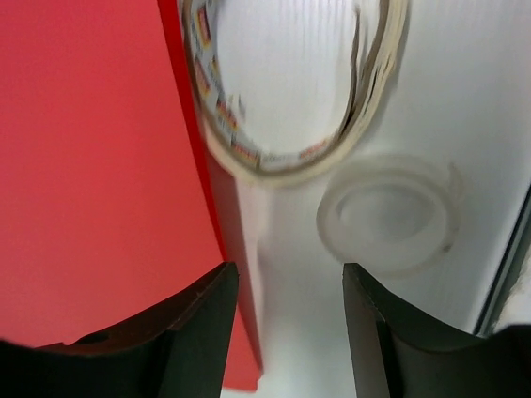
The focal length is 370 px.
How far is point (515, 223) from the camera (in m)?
0.15
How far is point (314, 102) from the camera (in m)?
0.14
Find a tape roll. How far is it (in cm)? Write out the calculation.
Pixel: (389, 206)
Endpoints: (318, 210), (459, 220)
Size in the image = √((459 − 318)² + (220 − 210)²) = 141 px
Real size ≈ 5.9 cm
Distance = focal length × real size ÷ size in the image = 370 × 5.9 ÷ 141 = 15.5 cm
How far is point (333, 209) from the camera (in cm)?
16.1
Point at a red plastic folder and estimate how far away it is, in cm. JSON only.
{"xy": [107, 221], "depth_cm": 17.6}
